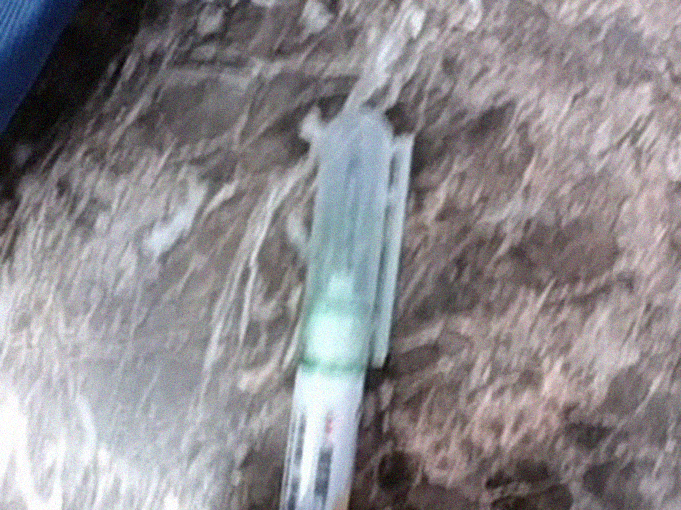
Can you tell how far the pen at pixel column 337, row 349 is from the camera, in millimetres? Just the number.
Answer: 108
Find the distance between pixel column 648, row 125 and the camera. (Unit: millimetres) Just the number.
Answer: 109
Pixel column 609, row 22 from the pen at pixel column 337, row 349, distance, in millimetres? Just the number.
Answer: 80
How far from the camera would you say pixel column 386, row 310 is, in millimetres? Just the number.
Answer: 111
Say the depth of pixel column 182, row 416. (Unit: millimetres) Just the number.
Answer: 113
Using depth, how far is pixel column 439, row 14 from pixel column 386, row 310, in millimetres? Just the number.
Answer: 55
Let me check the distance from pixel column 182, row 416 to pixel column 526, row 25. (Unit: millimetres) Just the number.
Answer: 96
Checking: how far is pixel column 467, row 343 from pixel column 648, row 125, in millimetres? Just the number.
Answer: 52
